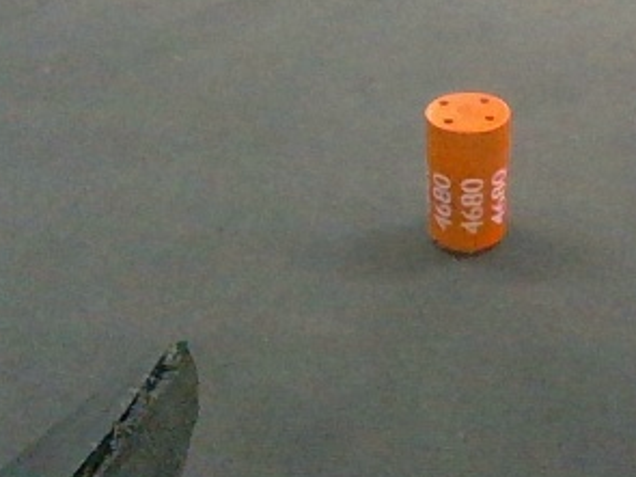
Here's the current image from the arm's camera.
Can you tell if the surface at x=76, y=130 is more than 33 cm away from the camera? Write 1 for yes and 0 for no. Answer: 1
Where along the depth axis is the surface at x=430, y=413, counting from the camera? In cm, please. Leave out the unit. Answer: 38.3
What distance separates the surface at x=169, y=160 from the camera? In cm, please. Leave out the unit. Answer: 59.8
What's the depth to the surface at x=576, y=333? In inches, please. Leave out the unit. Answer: 16.3
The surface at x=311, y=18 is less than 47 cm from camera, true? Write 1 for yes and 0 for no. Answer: 0
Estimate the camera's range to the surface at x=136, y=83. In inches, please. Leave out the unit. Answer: 28.0
